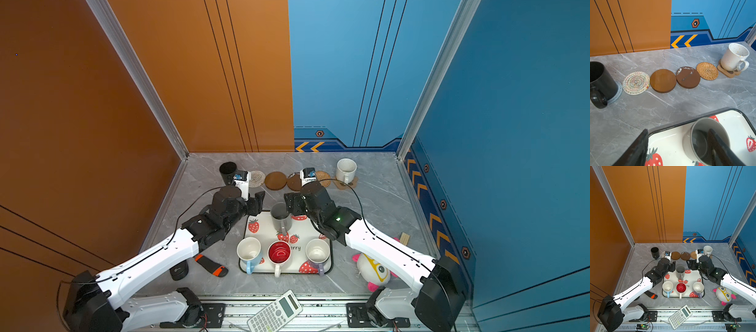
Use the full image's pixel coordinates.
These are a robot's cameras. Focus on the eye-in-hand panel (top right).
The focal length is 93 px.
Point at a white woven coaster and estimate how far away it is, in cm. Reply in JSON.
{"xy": [636, 83], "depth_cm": 36.8}
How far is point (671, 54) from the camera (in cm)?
49.7
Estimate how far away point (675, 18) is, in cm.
44.5
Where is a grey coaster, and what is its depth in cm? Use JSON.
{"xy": [619, 89], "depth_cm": 34.6}
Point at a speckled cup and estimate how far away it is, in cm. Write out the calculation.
Pixel: (734, 57)
Edges: (734, 70), (735, 43)
Apparent size = √((735 − 734)² + (70 − 43)²) = 27 px
True size ≈ 12.1 cm
Depth = focal length × true size / apparent size = 93 × 12.1 / 27 = 41.7 cm
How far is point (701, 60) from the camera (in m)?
0.49
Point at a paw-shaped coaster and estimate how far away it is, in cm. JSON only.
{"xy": [727, 73], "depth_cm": 45.3}
